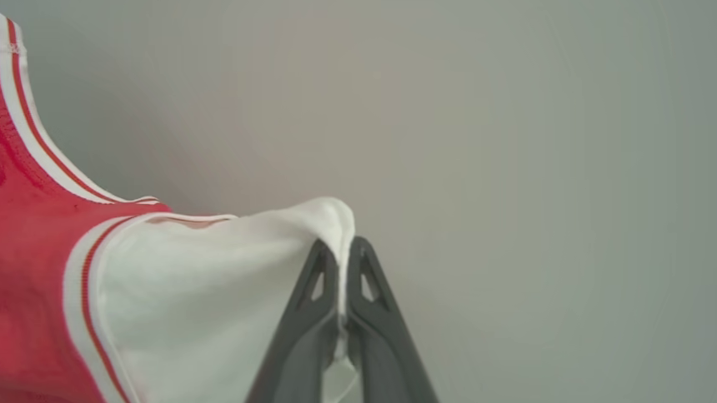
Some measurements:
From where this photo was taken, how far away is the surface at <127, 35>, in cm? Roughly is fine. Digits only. 28
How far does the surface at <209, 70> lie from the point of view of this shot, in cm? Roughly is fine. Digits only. 28
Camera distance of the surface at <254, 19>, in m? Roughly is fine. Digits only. 0.28
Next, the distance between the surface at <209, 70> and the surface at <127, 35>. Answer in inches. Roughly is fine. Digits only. 3
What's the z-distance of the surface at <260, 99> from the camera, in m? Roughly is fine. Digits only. 0.28
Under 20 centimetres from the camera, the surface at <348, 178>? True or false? false
